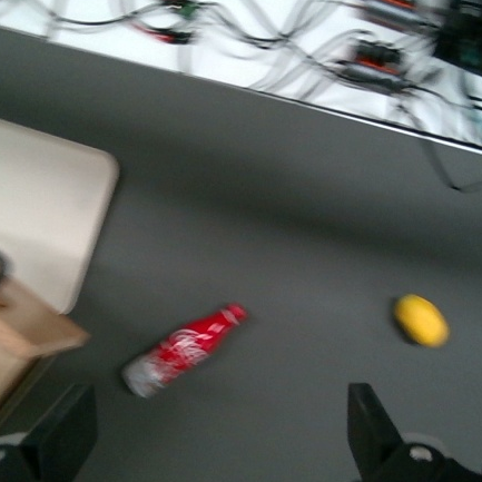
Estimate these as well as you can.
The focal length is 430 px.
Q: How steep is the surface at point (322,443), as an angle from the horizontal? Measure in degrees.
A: 0
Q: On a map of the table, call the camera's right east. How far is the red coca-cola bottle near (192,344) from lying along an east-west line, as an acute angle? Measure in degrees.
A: 34
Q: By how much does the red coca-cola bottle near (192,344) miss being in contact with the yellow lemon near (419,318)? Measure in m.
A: 0.24
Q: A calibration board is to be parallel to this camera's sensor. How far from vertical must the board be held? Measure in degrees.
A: 84
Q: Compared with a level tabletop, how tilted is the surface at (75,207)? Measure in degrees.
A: 0
